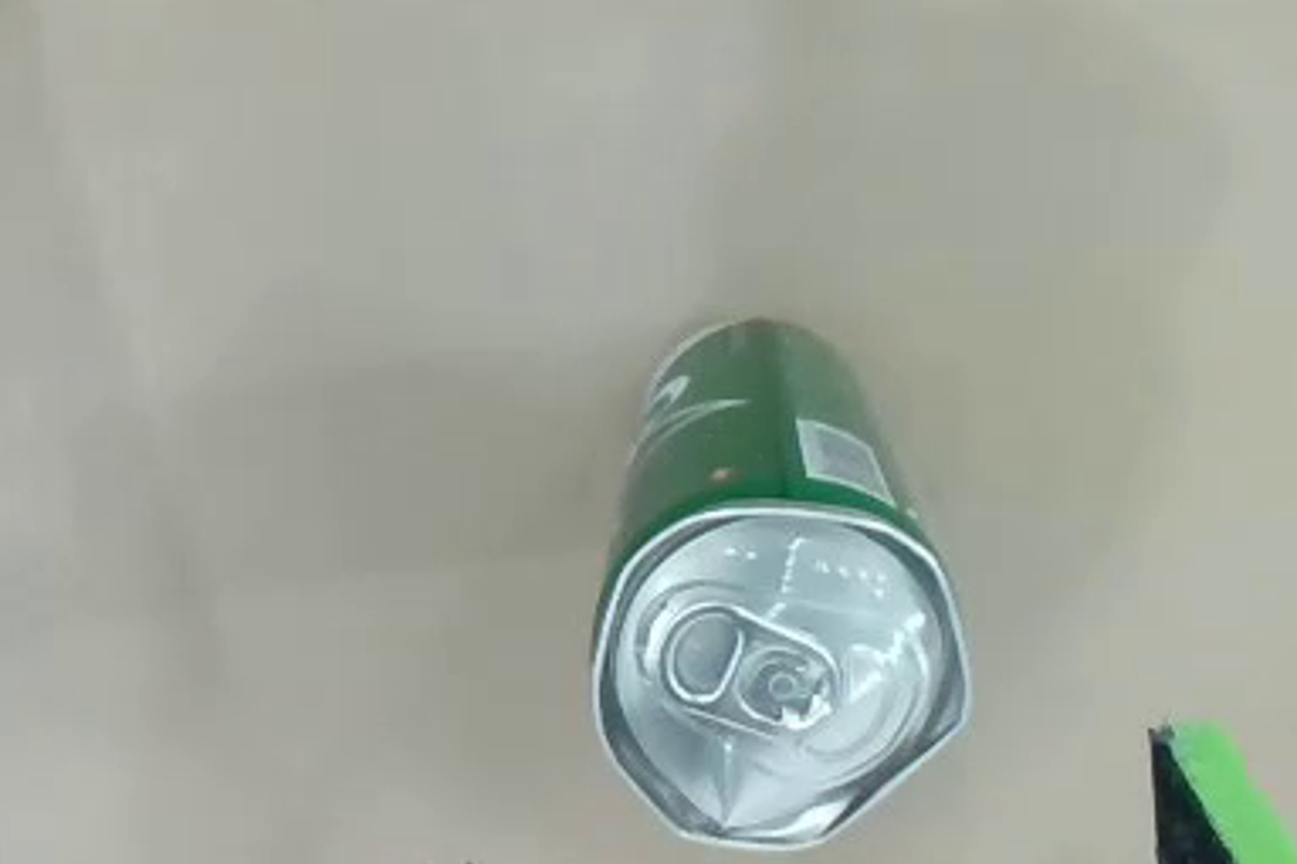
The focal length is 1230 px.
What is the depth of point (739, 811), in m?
0.16
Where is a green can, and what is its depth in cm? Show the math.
Pixel: (777, 628)
Opposite edges: (594, 664), (916, 515)
Apparent size = √((916 − 594)² + (664 − 515)²) = 355 px
Physical size ≈ 4.7 cm
Distance = focal length × physical size / apparent size = 1230 × 4.7 / 355 = 16.3 cm
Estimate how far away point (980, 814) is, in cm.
33.6
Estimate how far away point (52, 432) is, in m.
0.29
